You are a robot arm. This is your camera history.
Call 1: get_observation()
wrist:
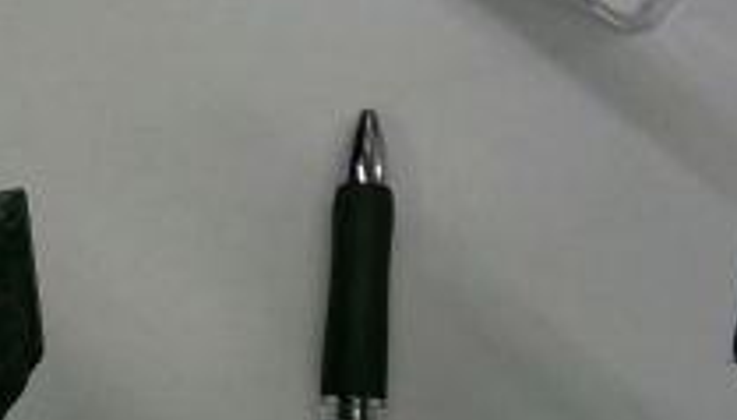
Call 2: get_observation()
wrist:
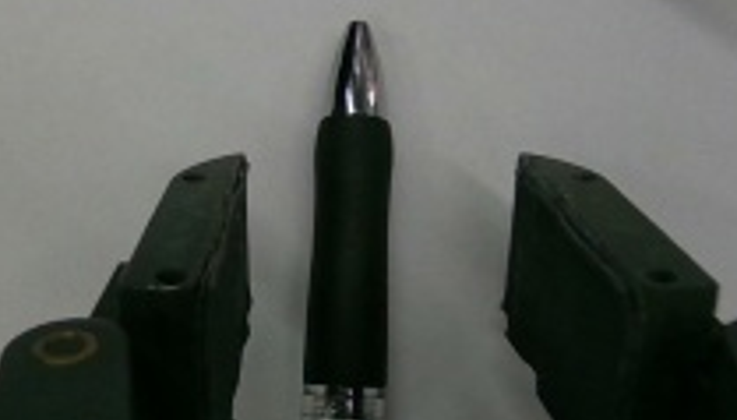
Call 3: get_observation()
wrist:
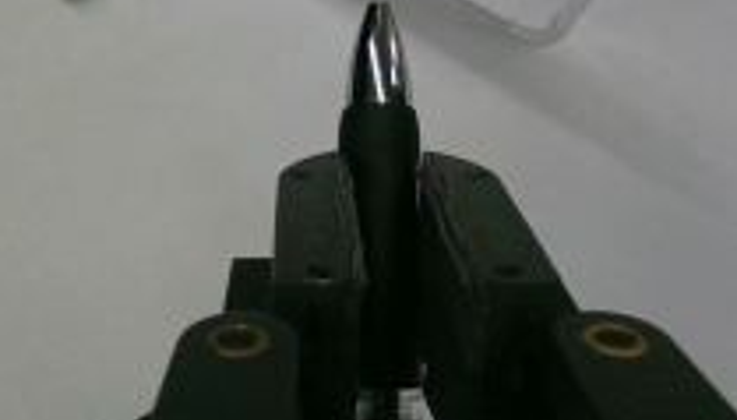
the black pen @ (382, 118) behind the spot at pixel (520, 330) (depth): 2.1 cm
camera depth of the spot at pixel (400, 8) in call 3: 20.7 cm
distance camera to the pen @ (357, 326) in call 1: 13.7 cm
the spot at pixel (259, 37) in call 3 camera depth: 20.5 cm
